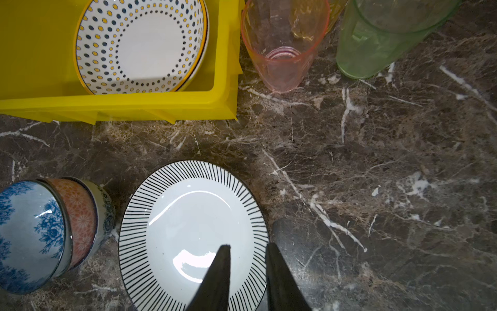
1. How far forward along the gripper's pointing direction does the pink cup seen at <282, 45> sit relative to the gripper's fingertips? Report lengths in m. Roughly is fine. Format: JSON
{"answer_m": 0.23}
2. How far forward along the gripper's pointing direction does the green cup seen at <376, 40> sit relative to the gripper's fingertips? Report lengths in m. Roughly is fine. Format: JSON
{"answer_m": 0.12}
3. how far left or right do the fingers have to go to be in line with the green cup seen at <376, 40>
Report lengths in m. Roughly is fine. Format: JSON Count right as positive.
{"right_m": 0.12}
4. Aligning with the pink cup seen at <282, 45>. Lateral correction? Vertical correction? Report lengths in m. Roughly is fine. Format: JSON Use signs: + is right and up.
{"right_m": 0.05, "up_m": 0.10}
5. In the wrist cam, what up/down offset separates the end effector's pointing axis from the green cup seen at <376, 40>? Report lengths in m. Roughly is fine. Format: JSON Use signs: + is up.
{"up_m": 0.10}
